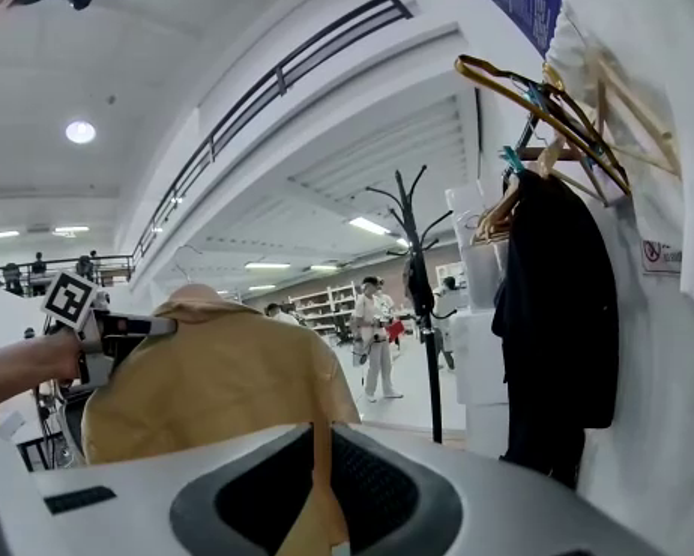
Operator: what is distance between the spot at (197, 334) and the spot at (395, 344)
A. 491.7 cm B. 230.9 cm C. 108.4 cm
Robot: A
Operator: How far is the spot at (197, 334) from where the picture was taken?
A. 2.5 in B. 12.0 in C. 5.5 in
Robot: B
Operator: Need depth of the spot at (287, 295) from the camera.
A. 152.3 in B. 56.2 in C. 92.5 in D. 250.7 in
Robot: D
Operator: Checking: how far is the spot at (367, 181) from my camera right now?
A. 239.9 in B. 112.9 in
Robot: B
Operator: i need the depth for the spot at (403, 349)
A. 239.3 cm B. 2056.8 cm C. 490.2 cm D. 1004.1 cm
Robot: C
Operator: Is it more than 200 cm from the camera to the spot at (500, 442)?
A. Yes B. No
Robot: B
